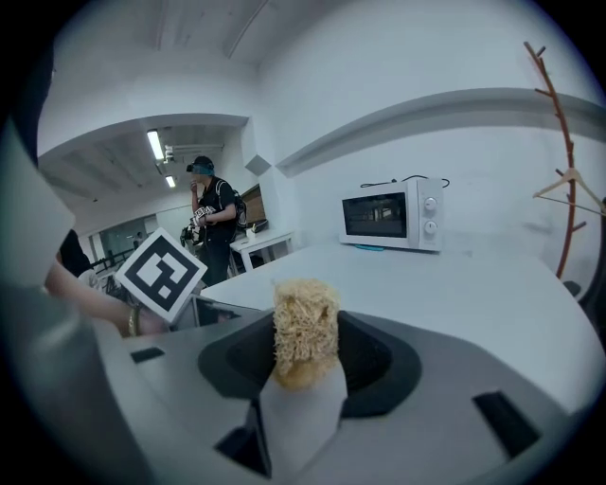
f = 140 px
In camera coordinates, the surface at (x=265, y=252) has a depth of 204.3 centimetres.
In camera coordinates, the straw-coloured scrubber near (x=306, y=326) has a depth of 8.4 centimetres.
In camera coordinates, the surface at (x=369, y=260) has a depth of 47.4 centimetres.
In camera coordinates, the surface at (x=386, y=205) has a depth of 48.0 centimetres.
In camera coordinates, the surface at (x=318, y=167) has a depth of 123.0 centimetres.
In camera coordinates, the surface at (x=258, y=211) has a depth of 227.8 centimetres.
